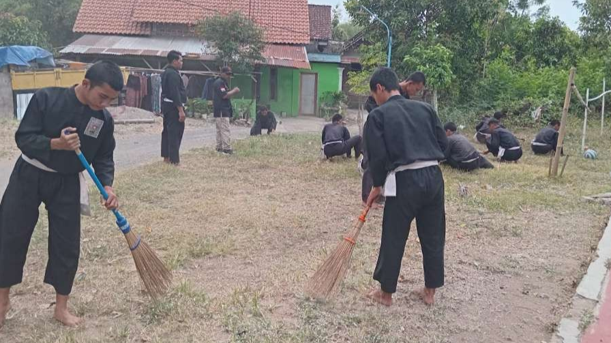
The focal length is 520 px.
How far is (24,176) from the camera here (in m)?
2.95

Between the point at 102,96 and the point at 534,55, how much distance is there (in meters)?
19.9

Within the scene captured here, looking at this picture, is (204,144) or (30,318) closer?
(30,318)

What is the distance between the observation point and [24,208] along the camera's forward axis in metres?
2.96

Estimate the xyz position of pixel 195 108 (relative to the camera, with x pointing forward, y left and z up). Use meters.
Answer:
(17.03, 3.59, 2.07)

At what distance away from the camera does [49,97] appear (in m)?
2.94

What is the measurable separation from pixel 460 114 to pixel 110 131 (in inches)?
574

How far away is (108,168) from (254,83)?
1764 centimetres

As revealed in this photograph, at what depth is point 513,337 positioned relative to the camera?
127 inches

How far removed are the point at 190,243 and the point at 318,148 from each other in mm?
6482

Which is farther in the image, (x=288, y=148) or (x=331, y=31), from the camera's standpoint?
(x=331, y=31)

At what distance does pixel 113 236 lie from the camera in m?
4.75

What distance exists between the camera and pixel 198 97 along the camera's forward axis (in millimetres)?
19119

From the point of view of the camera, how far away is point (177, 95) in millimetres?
7450

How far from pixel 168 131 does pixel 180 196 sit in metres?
1.83

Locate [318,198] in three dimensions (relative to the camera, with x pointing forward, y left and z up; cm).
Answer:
(656, -16, -34)

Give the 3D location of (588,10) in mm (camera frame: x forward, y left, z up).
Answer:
(17976, -10019, 5689)

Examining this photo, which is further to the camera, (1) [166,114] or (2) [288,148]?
(2) [288,148]

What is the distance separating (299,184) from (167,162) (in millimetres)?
2186

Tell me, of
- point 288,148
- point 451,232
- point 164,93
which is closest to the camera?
point 451,232

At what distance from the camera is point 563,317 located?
11.3 feet

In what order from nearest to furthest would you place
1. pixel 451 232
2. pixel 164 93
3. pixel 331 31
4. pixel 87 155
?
pixel 87 155 < pixel 451 232 < pixel 164 93 < pixel 331 31

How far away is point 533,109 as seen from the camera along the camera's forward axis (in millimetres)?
16411
